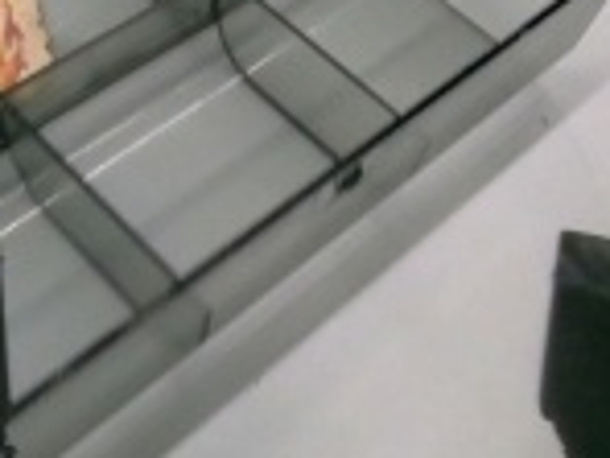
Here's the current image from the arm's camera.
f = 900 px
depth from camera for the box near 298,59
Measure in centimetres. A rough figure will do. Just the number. 19
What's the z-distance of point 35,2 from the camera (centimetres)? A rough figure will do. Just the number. 21
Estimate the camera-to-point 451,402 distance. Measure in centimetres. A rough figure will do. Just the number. 18
